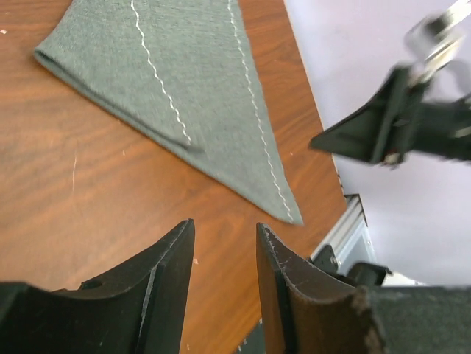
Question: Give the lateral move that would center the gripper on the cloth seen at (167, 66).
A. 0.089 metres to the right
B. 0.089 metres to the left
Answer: B

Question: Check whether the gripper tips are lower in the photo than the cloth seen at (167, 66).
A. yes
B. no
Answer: A

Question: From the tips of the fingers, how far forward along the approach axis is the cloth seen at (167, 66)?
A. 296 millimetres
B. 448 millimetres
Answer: A

